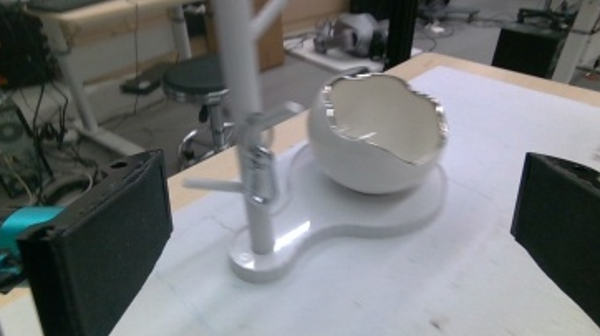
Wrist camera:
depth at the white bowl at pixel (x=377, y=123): 16 in
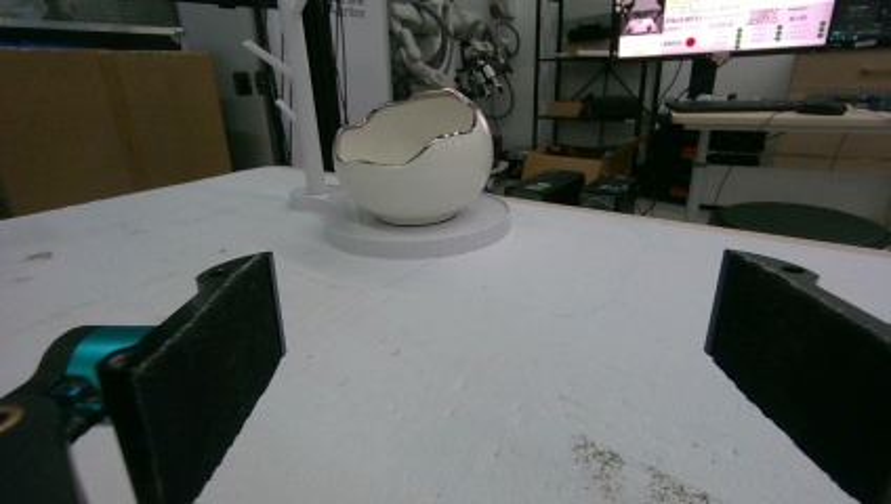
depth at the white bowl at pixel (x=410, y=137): 17 in
